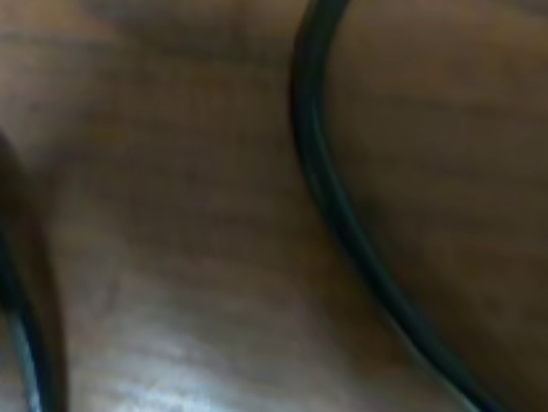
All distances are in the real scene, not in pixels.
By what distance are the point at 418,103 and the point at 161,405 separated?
0.06 m

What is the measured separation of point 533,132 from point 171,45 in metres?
0.05

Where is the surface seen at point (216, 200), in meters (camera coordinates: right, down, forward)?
(-0.009, -0.001, 0.126)

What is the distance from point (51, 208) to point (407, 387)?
5.8cm

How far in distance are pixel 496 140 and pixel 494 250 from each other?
0.01 meters

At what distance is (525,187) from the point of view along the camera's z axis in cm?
12.2

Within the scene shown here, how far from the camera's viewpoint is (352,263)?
124 millimetres

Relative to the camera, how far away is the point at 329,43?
0.12m

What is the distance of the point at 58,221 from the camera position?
128mm

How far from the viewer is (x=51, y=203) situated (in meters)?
0.13

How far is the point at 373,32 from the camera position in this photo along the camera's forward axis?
123 mm

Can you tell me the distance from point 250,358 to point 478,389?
3.1cm

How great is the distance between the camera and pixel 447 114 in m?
0.12

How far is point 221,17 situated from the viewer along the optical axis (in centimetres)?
12.5

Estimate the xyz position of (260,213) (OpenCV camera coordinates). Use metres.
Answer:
(-0.002, 0.001, 0.125)

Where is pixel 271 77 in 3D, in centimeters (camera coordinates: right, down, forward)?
(-0.1, -1.8, 12.5)

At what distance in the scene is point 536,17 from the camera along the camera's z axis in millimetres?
121

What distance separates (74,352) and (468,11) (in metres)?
0.07
